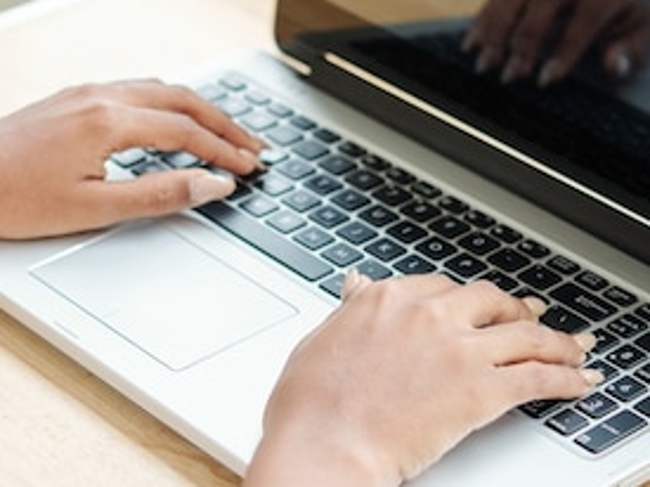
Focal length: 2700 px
From where the picture was taken, the laptop hinge seen at (549, 190) is about 1.26 m away.
